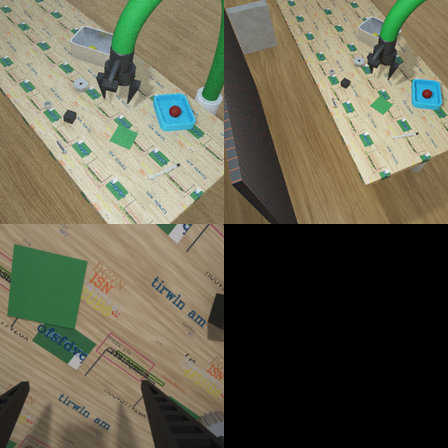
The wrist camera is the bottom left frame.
Is the gear at (222, 427) beyond where the jaws end up after a 15 centimetres advance along their pointing direction? Answer yes or no.
No.
In which direction and by how much should the end effector translate sideways to align with the gear at (222, 427) in centimeters? Count right as positive.
15.0
left shift needed to align gripper with the tile at (45, 287)? Answer yes or no.
Yes.
remaining end effector advance to the tile at (45, 287) in centimeters?
10.9
